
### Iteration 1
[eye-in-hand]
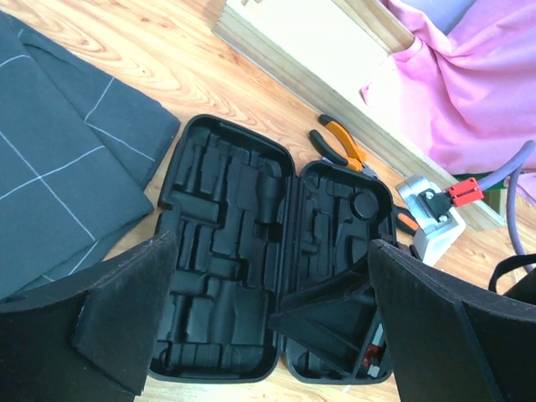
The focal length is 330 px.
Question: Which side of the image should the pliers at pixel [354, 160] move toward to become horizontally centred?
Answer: left

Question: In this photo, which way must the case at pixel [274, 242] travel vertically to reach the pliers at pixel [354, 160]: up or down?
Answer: up

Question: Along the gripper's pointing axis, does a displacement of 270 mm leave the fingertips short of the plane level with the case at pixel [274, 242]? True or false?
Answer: false


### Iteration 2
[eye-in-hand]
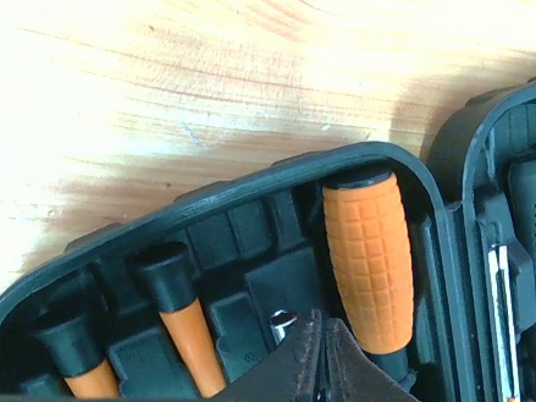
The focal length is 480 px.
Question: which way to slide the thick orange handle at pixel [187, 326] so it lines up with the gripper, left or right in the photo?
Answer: right

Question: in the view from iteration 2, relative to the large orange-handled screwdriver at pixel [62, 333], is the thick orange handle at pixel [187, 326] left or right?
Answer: right

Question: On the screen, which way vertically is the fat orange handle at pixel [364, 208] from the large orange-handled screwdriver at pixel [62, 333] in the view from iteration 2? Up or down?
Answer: up

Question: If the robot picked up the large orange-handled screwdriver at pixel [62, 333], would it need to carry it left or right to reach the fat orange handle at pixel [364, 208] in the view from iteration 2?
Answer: right

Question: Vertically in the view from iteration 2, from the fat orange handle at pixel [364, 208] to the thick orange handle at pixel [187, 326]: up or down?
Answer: down

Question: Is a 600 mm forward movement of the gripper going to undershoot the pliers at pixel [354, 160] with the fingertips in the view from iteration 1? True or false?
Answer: false

